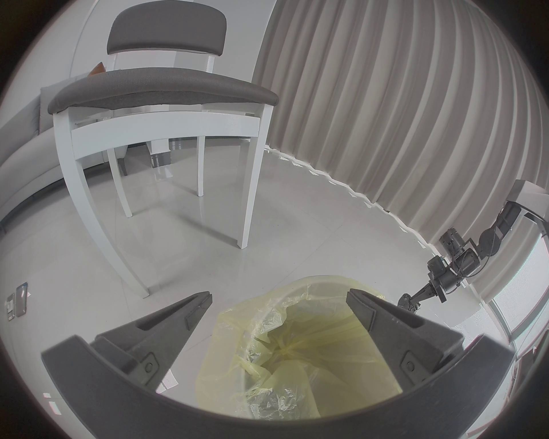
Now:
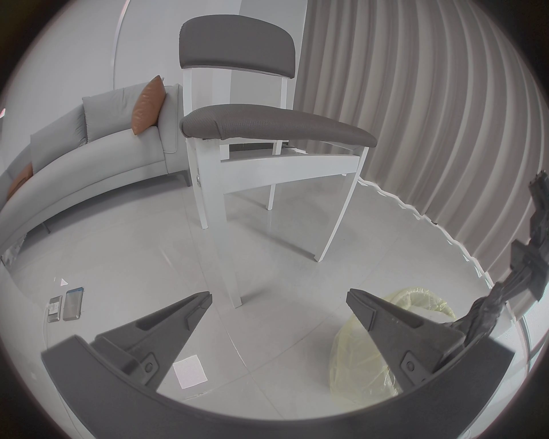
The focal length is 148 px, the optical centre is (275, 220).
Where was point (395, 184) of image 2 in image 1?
[345, 172]
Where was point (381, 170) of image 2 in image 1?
[332, 159]
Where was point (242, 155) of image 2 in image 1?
[191, 144]
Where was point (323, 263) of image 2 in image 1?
[247, 250]
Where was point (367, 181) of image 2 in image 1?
[318, 170]
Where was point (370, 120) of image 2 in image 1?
[323, 110]
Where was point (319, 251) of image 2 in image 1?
[241, 235]
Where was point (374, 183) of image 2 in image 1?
[325, 172]
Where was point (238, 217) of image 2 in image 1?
[165, 204]
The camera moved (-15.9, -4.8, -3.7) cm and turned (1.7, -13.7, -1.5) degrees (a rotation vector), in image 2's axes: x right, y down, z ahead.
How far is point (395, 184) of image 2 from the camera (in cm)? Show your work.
In image 1: (345, 172)
Lens distortion: too large to triangulate
Depth by eye: about 108.7 cm
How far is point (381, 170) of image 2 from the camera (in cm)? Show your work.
In image 1: (332, 159)
Lens distortion: too large to triangulate
Depth by eye: about 117.2 cm
